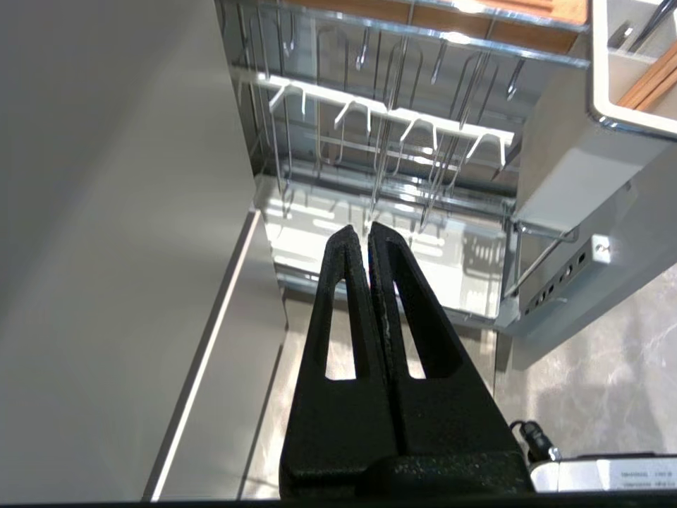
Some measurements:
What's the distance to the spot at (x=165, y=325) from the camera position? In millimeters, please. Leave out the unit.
306
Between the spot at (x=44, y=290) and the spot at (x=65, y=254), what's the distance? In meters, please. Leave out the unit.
0.018
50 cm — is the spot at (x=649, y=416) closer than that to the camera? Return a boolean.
False
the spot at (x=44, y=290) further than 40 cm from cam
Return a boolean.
False
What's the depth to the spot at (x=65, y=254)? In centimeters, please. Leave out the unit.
19.3
